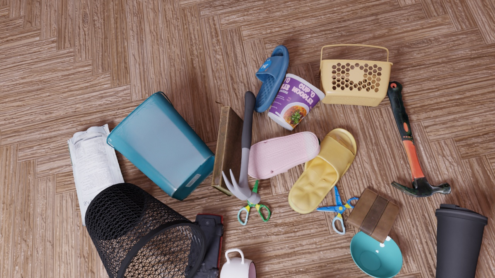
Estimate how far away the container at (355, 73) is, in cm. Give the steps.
Edge pixels: (319, 74), (390, 74)
True span across the view ≈ 19.5 cm
Span in the image = 390 − 319 = 71 px
Focal length ≈ 350 px
Distance from the camera = focal length × true span / span in the image = 350 × 19.5 / 71 = 96.1 cm
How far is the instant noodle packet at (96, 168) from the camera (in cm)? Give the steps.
Edge pixels: (68, 139), (84, 225)
True span across the view ≈ 25.4 cm
Span in the image = √((84 − 68)² + (225 − 139)²) = 87 px
Distance from the camera = focal length × true span / span in the image = 350 × 25.4 / 87 = 102.2 cm
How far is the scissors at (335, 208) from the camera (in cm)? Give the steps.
Edge pixels: (356, 197), (337, 233)
True span across the view ≈ 10.6 cm
Span in the image = √((356 − 337)² + (233 − 197)²) = 41 px
Distance from the camera = focal length × true span / span in the image = 350 × 10.6 / 41 = 90.5 cm
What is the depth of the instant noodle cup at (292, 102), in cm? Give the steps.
Edge pixels: (307, 81), (279, 125)
True span across the view ≈ 14.2 cm
Span in the image = √((307 − 279)² + (125 − 81)²) = 52 px
Distance from the camera = focal length × true span / span in the image = 350 × 14.2 / 52 = 95.6 cm
